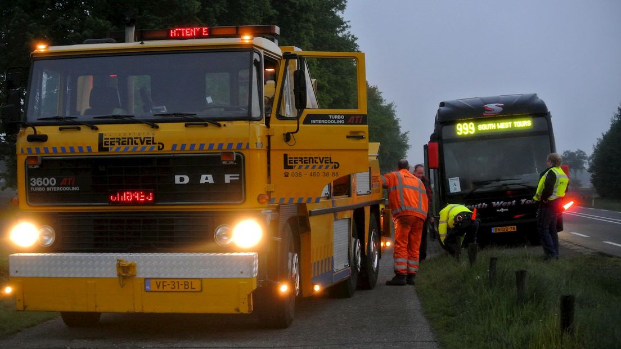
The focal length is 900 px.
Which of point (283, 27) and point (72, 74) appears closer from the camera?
point (72, 74)

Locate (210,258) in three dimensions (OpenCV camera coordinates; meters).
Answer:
(-0.87, 0.73, 7.79)

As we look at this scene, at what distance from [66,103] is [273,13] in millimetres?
23512

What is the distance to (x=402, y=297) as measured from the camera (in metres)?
11.4

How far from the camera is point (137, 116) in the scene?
827 centimetres

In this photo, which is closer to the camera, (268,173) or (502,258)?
(268,173)

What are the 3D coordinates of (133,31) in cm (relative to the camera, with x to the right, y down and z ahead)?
(-182, -147, 926)

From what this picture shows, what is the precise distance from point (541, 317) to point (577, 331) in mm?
998

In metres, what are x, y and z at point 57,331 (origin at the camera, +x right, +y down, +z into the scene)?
(-2.54, 1.57, 9.03)

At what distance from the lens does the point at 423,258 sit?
1641 cm

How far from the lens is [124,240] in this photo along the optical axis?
27.1 ft

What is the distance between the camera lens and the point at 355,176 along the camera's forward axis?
37.0ft

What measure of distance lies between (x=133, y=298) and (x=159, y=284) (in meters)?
0.29

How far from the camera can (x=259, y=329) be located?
8844 millimetres

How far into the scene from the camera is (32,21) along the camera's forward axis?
26969mm

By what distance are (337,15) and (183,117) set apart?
46445 millimetres

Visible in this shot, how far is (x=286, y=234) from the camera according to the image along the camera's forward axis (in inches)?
337

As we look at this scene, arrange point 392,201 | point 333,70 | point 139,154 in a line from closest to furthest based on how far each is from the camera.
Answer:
point 139,154
point 392,201
point 333,70

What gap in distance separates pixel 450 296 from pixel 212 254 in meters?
3.70

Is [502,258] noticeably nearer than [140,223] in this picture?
No

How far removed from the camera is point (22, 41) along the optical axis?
1071 inches

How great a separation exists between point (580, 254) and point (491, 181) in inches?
106

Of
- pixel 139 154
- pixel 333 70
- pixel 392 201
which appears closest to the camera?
pixel 139 154
